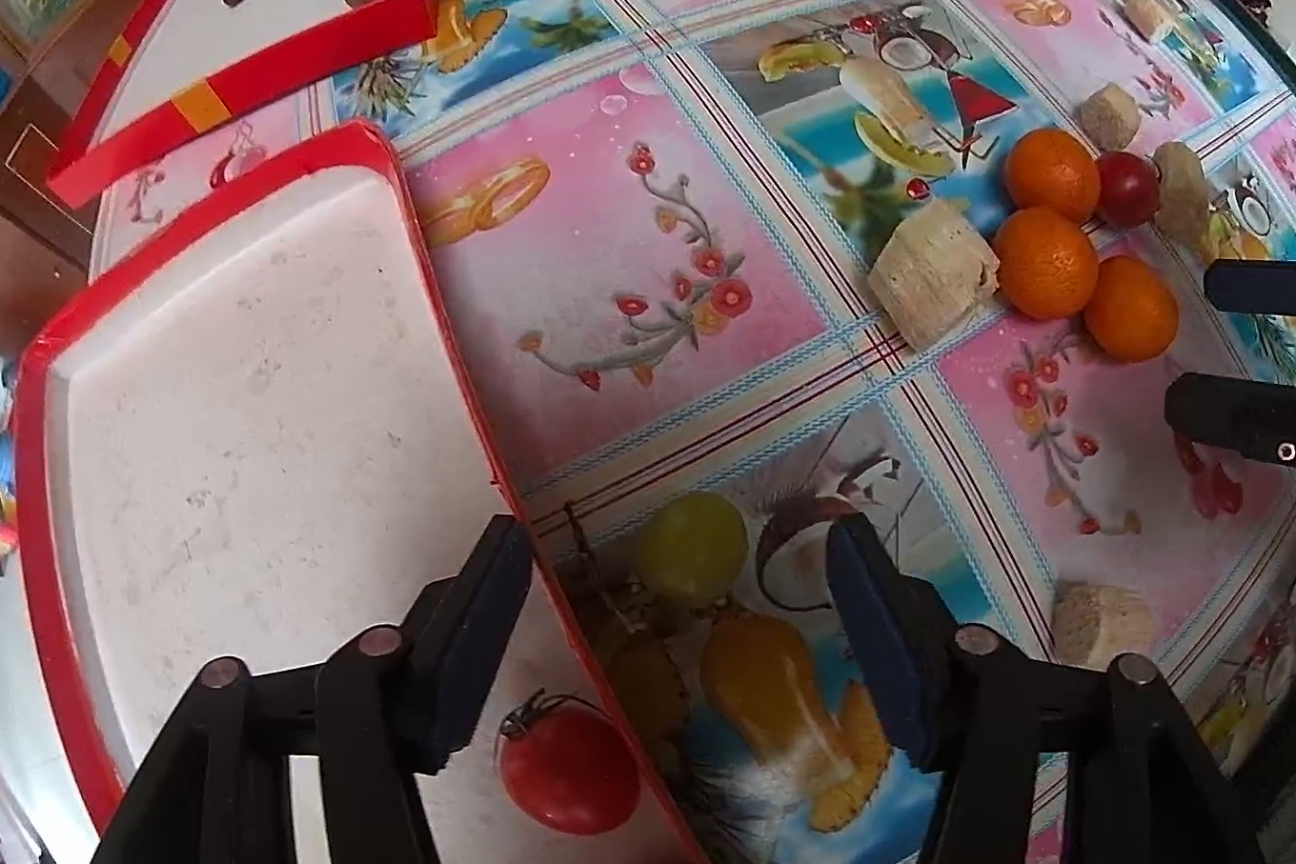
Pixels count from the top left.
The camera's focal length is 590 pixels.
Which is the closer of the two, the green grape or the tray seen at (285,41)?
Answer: The green grape
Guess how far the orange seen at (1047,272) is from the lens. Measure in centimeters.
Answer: Around 14.2 cm
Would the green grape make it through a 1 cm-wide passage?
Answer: No
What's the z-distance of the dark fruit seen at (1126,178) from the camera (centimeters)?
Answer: Around 15.5 cm
